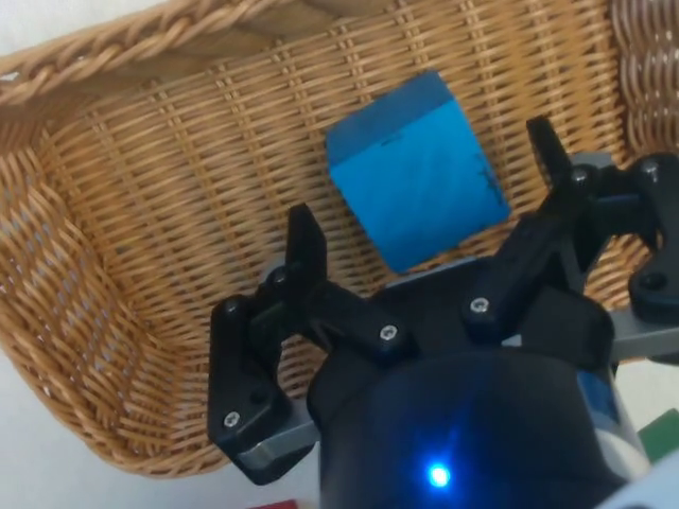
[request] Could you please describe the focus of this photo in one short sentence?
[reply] The image is slightly soft, but the main shapes are clear.
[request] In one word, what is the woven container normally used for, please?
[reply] Storage
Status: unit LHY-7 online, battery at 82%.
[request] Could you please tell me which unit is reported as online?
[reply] LHY-7
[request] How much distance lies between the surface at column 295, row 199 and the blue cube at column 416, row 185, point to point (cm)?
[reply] It comes to 7.7 centimeters.
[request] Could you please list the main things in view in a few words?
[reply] Wicker basket, blue block, black gripper
